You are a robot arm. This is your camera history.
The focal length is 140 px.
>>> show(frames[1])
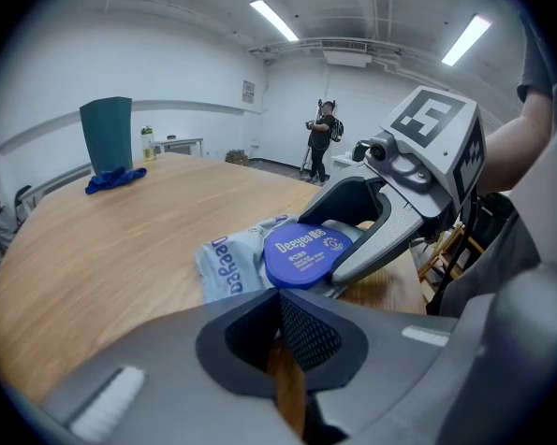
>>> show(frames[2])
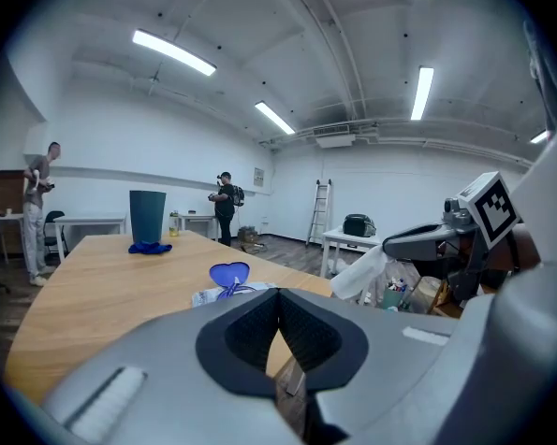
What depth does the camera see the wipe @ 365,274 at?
18.3 centimeters

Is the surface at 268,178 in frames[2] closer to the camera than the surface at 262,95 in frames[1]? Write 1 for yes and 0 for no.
0

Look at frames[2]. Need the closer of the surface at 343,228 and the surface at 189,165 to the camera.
The surface at 343,228

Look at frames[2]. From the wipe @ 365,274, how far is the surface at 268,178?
484.4 centimeters

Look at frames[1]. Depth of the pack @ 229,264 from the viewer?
11.3 centimeters

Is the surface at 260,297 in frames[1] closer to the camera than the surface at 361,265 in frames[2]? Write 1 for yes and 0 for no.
1

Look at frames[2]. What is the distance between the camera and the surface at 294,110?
290.1 centimeters

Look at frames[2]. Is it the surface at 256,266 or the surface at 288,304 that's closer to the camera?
The surface at 288,304

